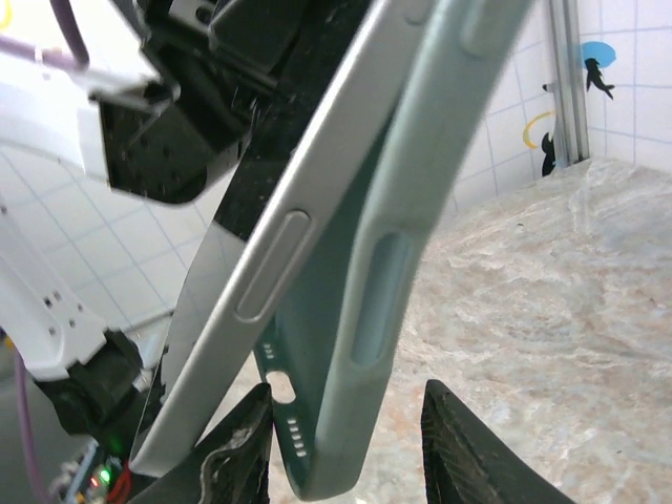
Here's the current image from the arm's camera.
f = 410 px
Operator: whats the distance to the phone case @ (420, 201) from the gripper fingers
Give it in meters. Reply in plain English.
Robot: Straight-line range from the fingertips to the phone case @ (420, 201): 0.060 meters.
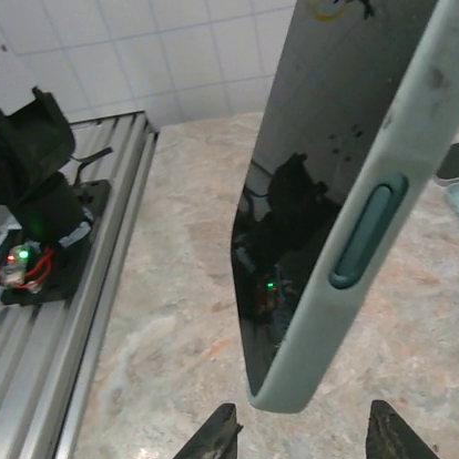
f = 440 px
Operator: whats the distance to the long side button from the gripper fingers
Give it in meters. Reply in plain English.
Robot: Straight-line range from the fingertips to the long side button: 0.049 meters.
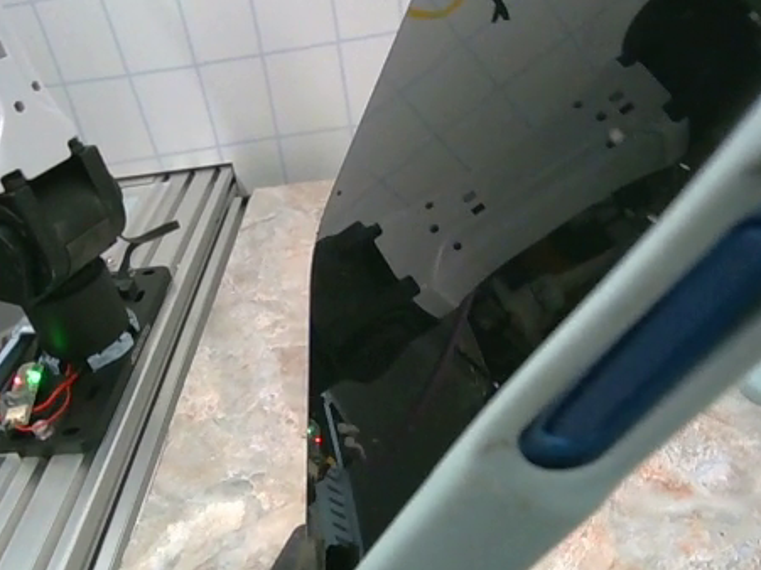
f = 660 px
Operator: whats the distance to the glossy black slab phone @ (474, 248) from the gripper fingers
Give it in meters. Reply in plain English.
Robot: Straight-line range from the fingertips to the glossy black slab phone @ (474, 248): 0.060 meters.
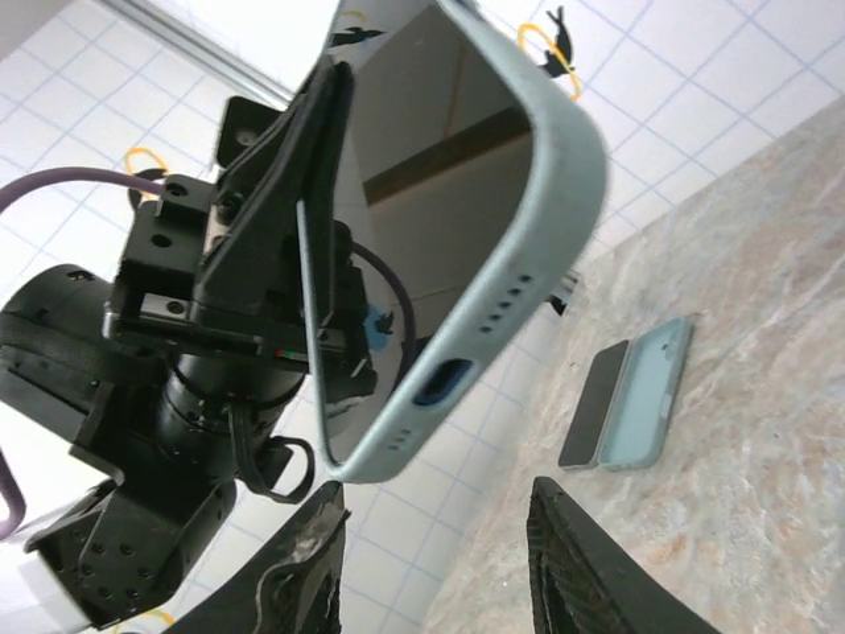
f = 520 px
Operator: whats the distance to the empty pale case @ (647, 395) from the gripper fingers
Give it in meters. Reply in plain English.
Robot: Straight-line range from the fingertips to the empty pale case @ (647, 395): 0.437 meters.
